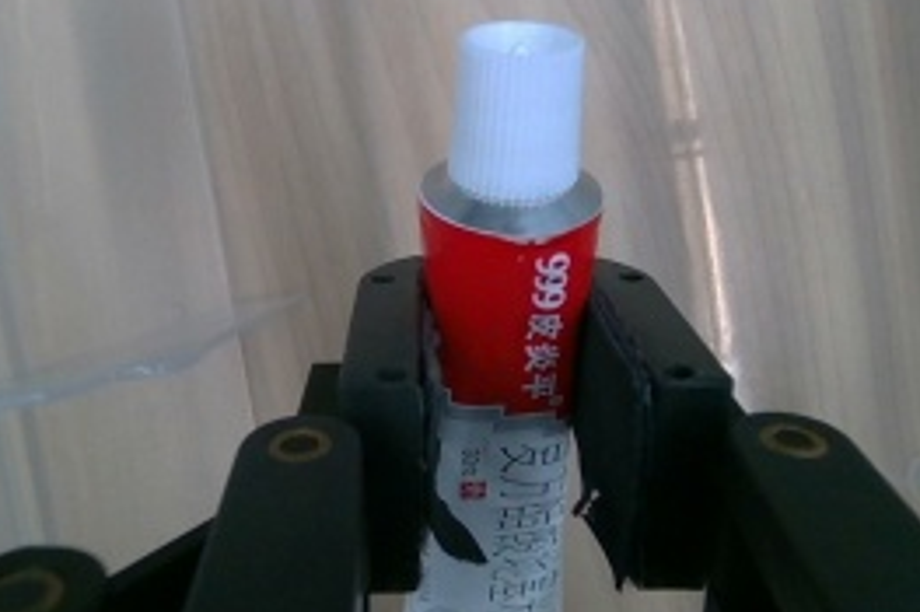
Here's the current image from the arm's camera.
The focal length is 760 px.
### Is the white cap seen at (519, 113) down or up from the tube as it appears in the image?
up

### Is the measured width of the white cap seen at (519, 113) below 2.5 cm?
yes

